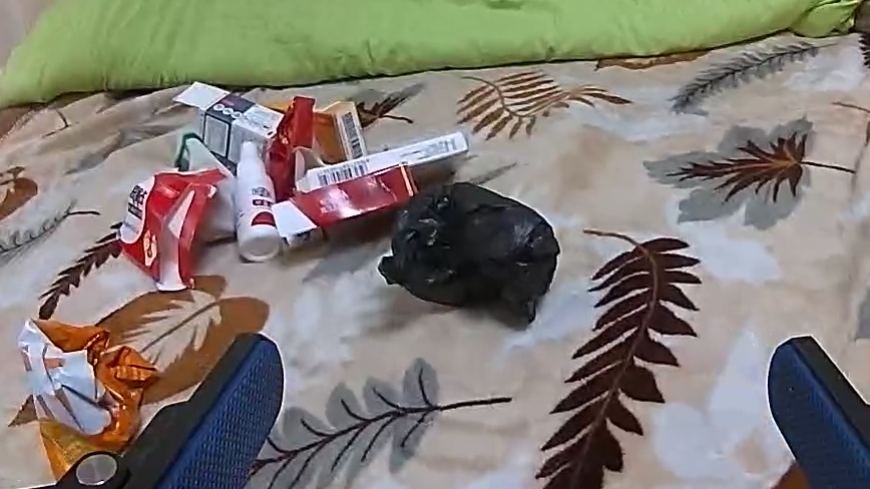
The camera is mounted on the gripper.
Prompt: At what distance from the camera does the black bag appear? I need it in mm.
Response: 277

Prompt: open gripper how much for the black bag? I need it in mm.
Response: 78

